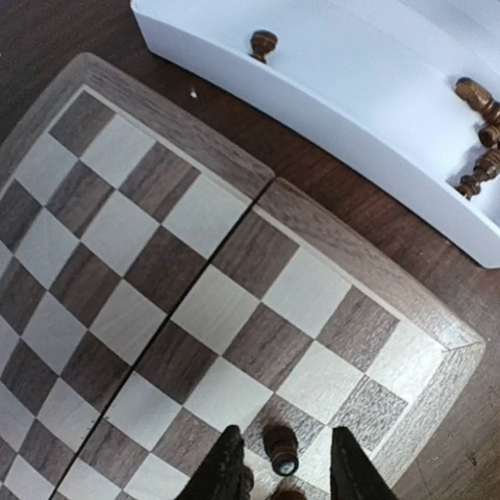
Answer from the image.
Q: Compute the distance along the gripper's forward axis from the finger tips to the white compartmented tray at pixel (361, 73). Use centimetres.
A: 16.3 cm
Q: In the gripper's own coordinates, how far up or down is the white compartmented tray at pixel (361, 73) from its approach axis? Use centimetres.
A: up 11.2 cm
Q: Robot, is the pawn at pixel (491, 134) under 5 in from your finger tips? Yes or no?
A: no
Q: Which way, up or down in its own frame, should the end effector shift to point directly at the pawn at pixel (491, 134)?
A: up
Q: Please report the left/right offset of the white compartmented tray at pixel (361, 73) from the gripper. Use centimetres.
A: right 4.6 cm
